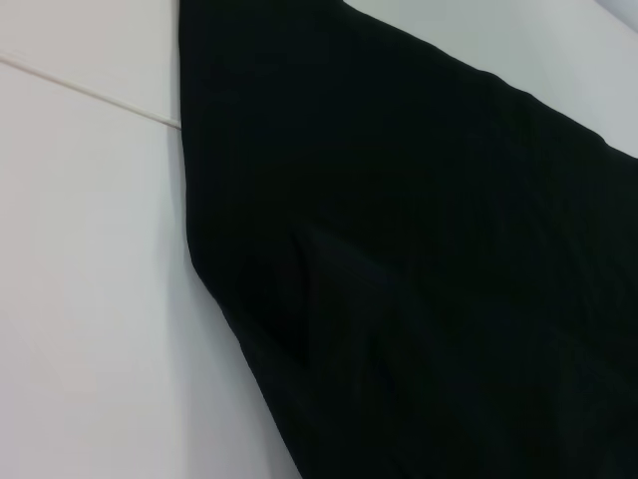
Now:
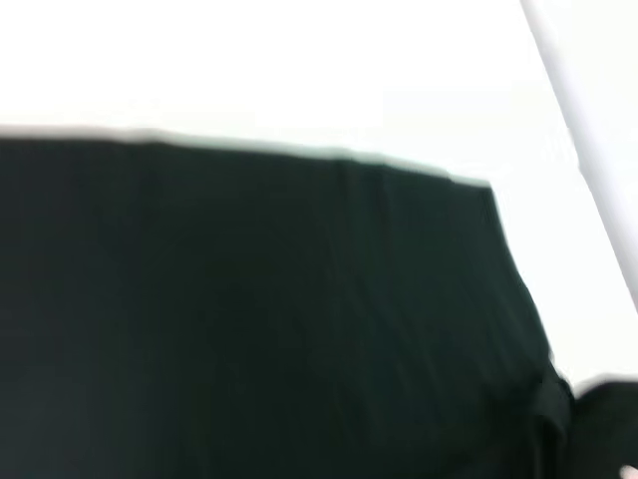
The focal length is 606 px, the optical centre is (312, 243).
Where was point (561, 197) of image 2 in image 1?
out of view
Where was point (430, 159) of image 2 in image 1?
out of view
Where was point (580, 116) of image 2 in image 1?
out of view
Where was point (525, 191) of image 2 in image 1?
out of view
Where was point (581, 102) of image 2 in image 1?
out of view
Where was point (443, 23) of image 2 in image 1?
out of view
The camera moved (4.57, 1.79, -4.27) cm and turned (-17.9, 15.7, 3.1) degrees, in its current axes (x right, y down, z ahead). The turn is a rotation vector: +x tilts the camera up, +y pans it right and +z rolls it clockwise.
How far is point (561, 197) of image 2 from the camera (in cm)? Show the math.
In image 1: out of view, so can't triangulate
Depth ≈ 80.4 cm
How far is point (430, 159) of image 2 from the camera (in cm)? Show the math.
In image 1: out of view, so can't triangulate
Depth ≈ 57.1 cm
